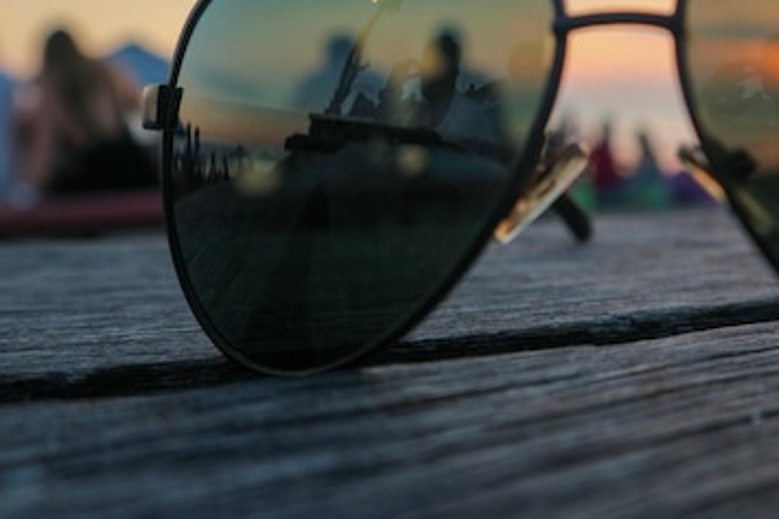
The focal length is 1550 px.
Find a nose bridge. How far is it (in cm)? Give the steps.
Position in the image: (620, 20)
Endpoints: (556, 20), (679, 20)
Size in the image = 679 - 556 = 123 px
Real size ~ 1.4 cm
Depth = focal length * real size / size in the image = 1550 * 1.4 / 123 = 17.6 cm
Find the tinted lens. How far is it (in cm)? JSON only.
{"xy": [353, 132], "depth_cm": 18.2}
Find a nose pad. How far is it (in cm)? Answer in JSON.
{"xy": [742, 191], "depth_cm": 17.7}
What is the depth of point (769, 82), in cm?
18.7
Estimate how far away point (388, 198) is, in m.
0.182
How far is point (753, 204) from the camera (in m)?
0.176
